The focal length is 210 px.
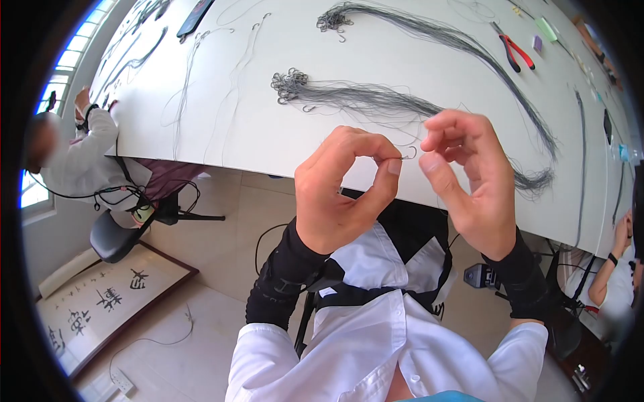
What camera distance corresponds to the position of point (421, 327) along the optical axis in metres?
0.30

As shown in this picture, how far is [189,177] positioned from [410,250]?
0.85m

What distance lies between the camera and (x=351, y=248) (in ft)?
1.45

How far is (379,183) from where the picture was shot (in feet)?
0.49

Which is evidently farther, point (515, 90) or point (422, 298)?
point (422, 298)

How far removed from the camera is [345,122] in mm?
229

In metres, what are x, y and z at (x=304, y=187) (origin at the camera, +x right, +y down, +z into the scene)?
(-0.022, -0.017, 0.143)

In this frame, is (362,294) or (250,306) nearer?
(250,306)

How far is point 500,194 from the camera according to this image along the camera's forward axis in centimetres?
11.6

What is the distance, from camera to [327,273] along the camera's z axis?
10.26 inches

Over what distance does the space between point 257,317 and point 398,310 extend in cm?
24.3

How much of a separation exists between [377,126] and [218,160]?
22.7 cm

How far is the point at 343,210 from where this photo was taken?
162mm

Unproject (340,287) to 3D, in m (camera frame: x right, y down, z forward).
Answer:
(0.011, 0.162, 0.418)

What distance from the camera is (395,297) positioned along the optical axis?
0.34 m

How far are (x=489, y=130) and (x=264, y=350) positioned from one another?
33.9 centimetres

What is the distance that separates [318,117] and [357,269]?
1.016 ft

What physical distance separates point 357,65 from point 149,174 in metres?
0.77

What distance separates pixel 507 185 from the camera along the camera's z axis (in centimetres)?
11.5

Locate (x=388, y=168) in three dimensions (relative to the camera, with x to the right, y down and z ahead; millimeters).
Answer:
(39, -32, 147)
